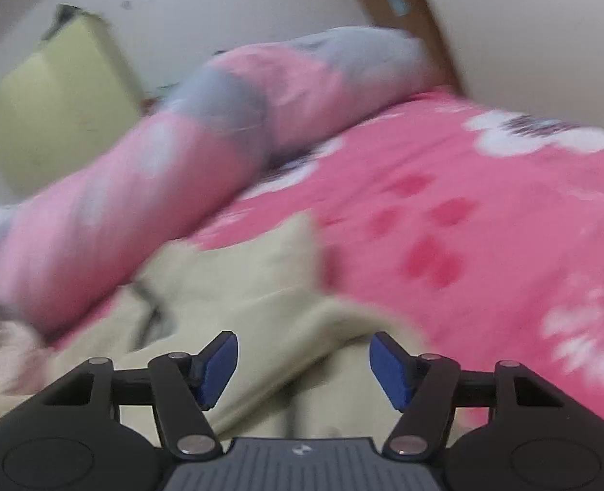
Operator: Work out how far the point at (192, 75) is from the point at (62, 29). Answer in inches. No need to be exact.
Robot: 81
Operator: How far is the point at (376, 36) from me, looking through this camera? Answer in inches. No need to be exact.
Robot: 25
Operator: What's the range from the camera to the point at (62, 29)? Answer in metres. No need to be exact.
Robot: 1.67
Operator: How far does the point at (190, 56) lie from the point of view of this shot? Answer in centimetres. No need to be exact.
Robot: 219
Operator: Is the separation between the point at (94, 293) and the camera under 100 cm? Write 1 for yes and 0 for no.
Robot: 1
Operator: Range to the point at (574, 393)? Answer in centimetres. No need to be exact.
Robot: 13
